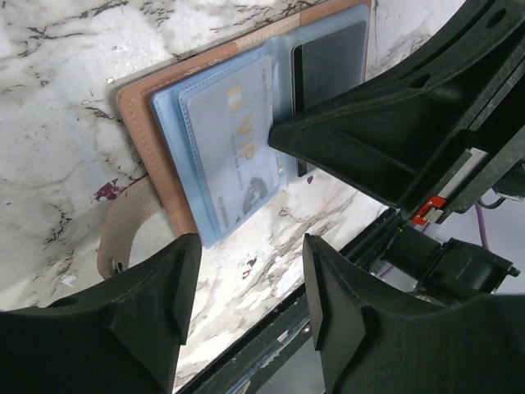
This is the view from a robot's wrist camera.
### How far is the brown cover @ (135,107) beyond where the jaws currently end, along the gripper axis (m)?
0.027

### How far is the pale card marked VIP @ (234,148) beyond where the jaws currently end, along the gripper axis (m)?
0.044

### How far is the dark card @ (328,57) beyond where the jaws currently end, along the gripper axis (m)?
0.093

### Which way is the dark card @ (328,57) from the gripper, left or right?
right

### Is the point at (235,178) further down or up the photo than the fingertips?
up

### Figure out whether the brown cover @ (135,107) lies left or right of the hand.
left

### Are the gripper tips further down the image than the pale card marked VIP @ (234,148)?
yep

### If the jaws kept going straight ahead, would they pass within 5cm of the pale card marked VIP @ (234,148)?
yep

